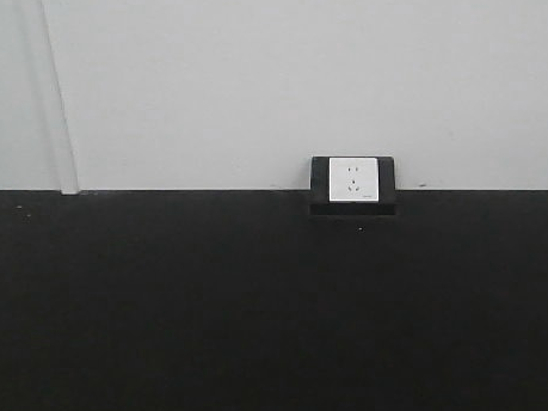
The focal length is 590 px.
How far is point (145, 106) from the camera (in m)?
1.012
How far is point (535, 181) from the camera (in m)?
1.081
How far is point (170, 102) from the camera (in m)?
1.005
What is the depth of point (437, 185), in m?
1.073
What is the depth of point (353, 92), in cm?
100.6
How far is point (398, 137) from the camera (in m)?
1.038
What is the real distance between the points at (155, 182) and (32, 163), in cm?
22.2
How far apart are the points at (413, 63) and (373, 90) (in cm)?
8.2
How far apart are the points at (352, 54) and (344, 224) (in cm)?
28.3
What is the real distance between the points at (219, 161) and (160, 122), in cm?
12.2
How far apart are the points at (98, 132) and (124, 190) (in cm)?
11.7
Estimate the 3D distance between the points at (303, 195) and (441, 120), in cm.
28.0
